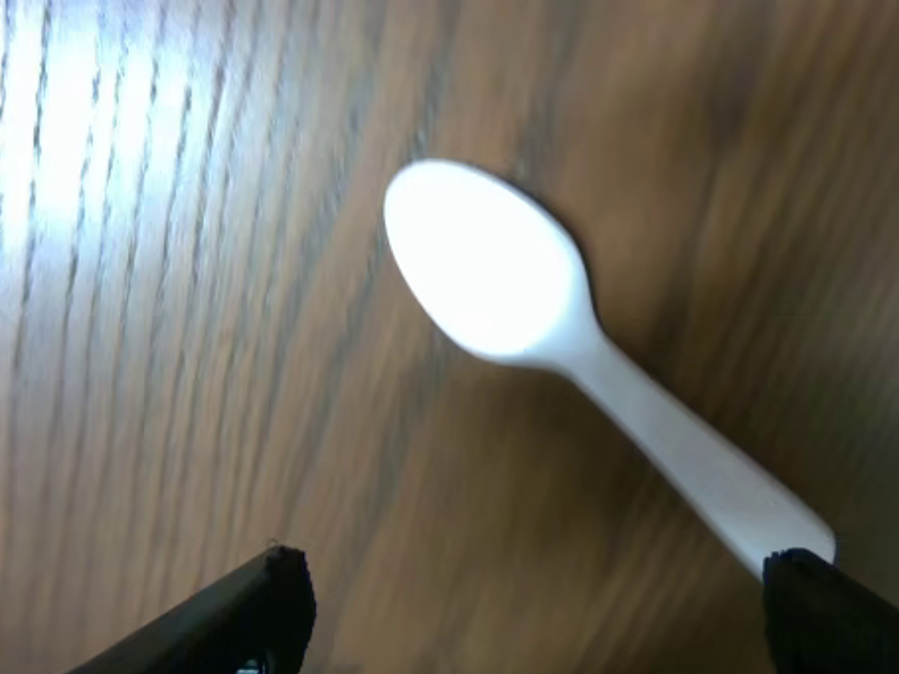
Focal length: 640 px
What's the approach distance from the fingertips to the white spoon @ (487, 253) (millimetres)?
70 millimetres.
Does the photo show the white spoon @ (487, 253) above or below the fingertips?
Above.
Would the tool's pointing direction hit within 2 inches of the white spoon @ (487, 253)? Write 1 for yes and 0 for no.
1
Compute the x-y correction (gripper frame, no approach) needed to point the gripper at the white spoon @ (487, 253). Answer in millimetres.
9 millimetres to the left and 29 millimetres up.
